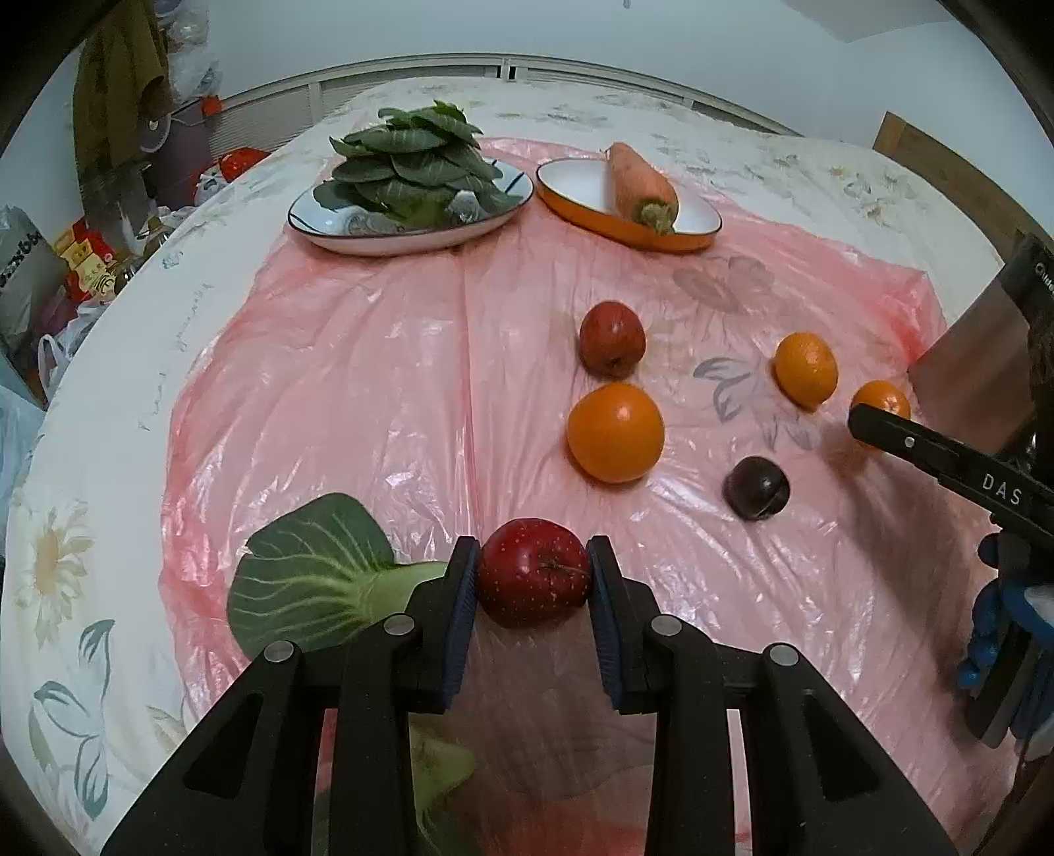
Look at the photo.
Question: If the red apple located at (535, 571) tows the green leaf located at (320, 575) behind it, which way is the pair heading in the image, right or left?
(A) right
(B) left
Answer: (A)

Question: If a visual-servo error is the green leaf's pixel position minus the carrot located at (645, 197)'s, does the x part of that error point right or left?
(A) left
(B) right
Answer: (A)

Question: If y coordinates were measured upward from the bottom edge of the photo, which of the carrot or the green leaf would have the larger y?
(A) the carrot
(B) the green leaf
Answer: (A)

